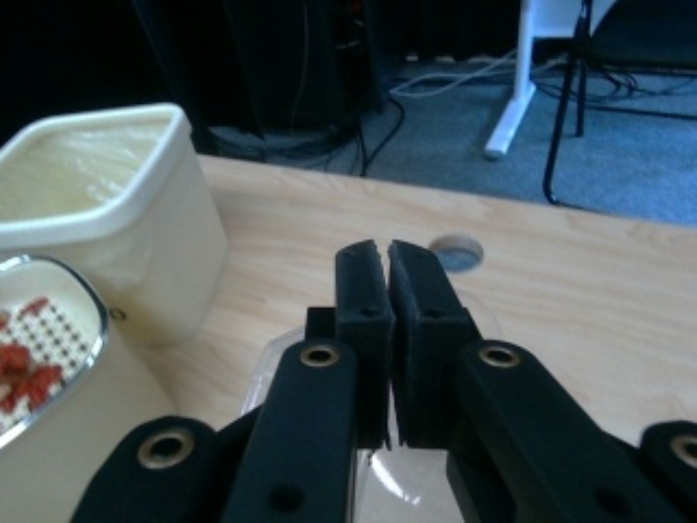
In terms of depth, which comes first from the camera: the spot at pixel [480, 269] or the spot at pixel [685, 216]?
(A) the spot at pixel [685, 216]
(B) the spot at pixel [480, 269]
B
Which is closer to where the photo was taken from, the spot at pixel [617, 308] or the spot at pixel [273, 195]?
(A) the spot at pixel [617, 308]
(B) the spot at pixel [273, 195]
A
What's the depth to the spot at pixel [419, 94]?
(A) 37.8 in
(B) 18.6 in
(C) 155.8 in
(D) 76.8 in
D
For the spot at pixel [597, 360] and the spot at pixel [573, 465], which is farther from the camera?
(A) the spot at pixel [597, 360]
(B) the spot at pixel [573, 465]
A
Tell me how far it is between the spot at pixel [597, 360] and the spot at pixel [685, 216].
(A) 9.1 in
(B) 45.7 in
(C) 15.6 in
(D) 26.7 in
B
